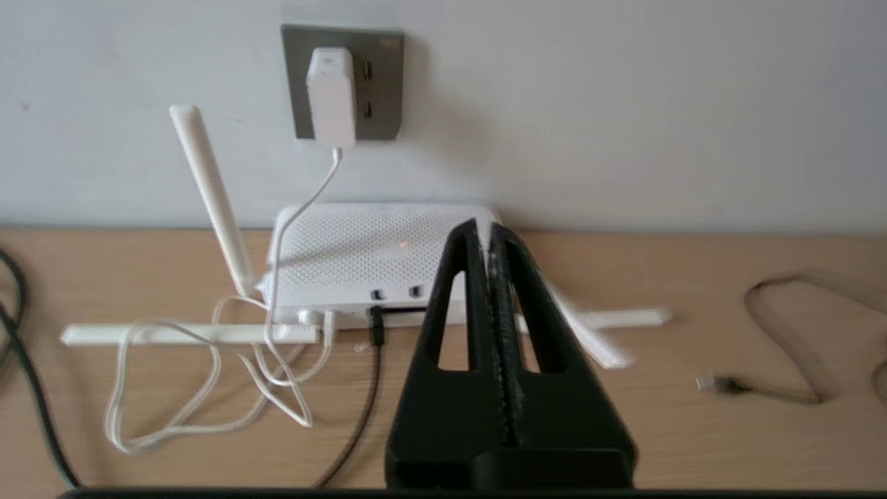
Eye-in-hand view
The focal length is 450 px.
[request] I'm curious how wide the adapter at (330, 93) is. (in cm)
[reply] approximately 3.2 cm
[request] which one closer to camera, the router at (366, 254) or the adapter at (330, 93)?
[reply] the adapter
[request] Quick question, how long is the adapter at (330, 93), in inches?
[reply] approximately 2.7 in
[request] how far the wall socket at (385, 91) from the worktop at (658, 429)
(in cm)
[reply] approximately 31.8 cm
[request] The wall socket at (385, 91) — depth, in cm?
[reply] approximately 34.2 cm
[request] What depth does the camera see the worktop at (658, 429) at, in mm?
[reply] approximately 318 mm
